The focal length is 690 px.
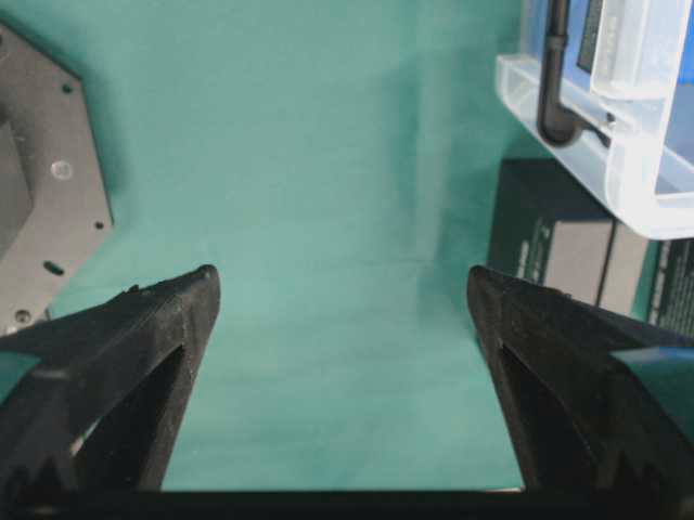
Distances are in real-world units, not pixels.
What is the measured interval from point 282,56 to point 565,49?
0.502 ft

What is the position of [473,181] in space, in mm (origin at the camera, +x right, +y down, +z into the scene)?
(85, -46, 429)

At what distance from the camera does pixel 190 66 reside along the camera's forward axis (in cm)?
37.4

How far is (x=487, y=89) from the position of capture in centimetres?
40.1

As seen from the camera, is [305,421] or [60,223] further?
[305,421]

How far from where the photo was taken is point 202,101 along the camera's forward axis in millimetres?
384

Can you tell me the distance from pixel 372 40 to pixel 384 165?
74 millimetres

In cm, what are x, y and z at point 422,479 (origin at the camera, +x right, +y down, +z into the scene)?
(6.9, 18.0, 55.2)

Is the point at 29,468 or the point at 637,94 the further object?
the point at 637,94

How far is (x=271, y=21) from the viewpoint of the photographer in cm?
36.8

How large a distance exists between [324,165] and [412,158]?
5.3 cm

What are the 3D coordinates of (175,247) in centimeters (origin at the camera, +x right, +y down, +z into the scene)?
(-9.9, -0.5, 42.5)

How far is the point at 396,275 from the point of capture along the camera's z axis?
0.455 metres

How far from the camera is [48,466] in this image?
9.2 cm

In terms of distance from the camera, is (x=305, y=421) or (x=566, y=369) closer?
(x=566, y=369)

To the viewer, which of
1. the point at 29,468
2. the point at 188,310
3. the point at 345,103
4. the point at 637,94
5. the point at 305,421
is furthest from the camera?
the point at 305,421

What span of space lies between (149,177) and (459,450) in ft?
1.042

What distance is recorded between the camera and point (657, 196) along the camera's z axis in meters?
0.271

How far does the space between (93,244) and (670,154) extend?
1.028ft

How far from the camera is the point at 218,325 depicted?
457mm

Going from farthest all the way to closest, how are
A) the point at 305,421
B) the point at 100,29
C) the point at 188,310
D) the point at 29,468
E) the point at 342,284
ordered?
the point at 305,421, the point at 342,284, the point at 100,29, the point at 188,310, the point at 29,468

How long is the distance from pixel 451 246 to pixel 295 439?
18.9cm

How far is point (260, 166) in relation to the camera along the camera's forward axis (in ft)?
1.333
